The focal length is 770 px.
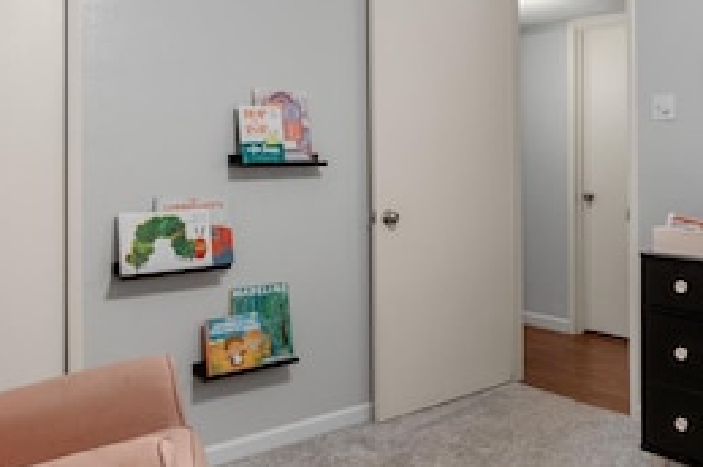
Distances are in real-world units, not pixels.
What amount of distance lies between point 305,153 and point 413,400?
1.21 metres

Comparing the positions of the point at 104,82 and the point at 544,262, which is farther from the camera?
the point at 544,262

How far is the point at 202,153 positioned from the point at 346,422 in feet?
4.20

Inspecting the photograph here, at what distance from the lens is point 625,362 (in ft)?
13.4

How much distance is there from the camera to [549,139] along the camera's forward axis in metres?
4.97

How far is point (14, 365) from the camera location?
284cm

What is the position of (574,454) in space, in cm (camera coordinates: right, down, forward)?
(86, 85, 291)

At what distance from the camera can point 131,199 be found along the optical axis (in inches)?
117

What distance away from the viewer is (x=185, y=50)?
3019 mm

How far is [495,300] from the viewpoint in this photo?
377 cm

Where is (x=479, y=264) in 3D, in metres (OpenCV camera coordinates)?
(0.63, 0.15, 3.71)

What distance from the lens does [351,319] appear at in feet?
11.3

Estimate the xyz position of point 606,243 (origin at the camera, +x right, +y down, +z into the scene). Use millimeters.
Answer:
(1635, 70, 4709)

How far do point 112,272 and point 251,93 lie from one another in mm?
812

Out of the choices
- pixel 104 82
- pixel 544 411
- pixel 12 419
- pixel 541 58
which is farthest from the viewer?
pixel 541 58

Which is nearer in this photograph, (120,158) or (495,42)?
(120,158)

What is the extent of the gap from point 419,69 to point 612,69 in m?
1.75

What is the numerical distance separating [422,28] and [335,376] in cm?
157

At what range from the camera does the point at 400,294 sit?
3.47 m

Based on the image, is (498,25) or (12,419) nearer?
(12,419)

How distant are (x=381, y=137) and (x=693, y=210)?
137 centimetres

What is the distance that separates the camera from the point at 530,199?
514 centimetres

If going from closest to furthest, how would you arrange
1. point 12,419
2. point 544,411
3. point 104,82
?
1. point 12,419
2. point 104,82
3. point 544,411
